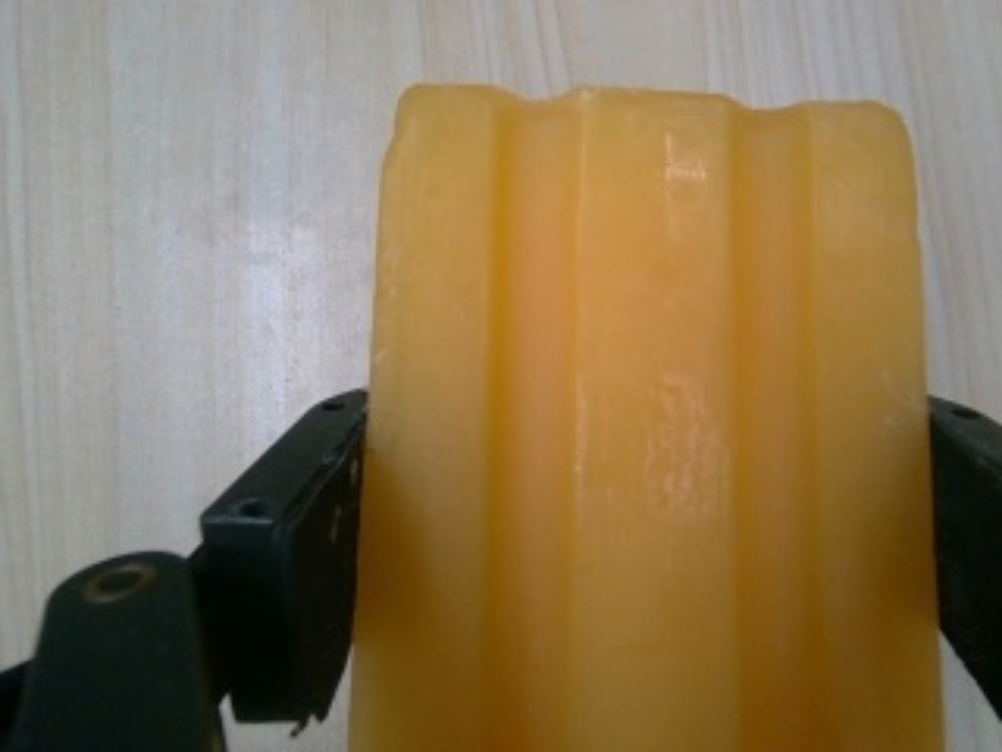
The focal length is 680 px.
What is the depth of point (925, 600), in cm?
8.0
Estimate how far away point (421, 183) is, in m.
0.09
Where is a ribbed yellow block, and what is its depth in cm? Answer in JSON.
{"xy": [646, 584], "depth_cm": 7.7}
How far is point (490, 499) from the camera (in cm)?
8.0
